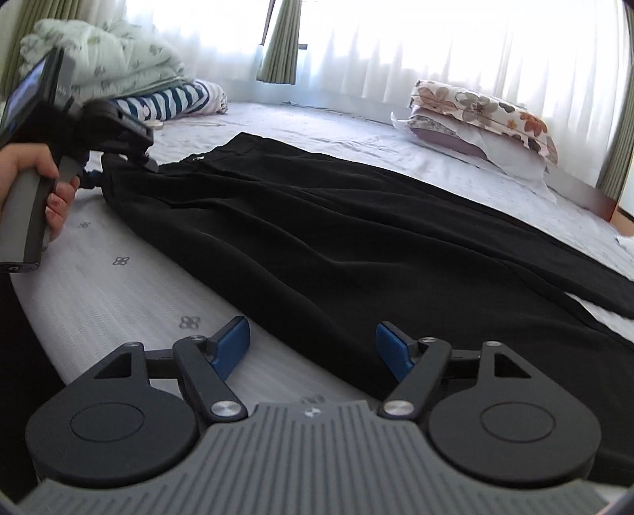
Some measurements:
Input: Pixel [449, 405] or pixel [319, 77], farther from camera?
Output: Pixel [319, 77]
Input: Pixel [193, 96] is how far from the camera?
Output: About 865 mm
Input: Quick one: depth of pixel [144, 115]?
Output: About 715 mm
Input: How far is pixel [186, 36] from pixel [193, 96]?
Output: About 596 mm
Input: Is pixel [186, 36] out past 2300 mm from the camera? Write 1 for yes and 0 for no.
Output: 0
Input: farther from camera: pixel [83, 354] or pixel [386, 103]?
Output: Pixel [386, 103]
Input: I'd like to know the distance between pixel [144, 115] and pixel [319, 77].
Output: About 1312 mm
